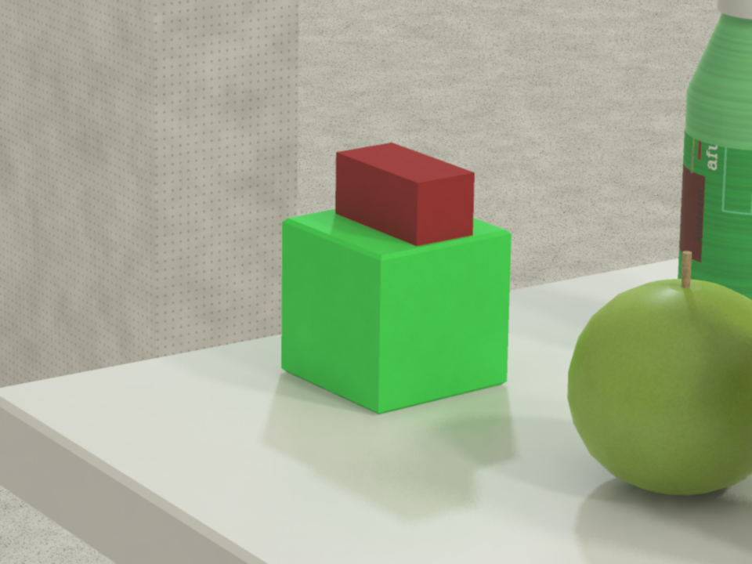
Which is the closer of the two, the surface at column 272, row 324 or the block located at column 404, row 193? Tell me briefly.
The block located at column 404, row 193 is nearer the lens.
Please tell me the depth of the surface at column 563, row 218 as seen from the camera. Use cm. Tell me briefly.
Roughly 434.8 centimetres.
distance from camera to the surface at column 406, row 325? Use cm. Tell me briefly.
Its depth is about 93.9 centimetres.
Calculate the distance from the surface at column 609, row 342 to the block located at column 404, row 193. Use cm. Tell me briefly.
They're about 10.3 centimetres apart.
